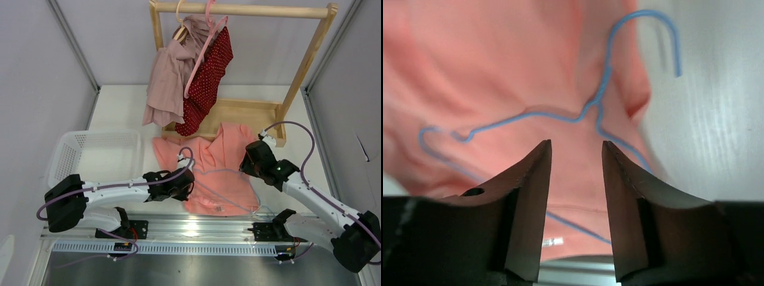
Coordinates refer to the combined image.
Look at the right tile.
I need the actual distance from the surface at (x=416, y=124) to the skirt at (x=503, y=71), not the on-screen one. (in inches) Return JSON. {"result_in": 6.3}
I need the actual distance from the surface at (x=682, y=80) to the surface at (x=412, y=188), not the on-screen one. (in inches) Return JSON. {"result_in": 14.7}
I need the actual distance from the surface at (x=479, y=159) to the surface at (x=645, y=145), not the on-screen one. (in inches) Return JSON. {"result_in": 7.8}
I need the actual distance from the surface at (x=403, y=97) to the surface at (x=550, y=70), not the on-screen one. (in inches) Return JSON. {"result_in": 7.9}
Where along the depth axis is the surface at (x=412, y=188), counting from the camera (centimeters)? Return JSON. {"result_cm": 31.3}
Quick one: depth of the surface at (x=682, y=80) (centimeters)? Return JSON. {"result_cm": 21.9}
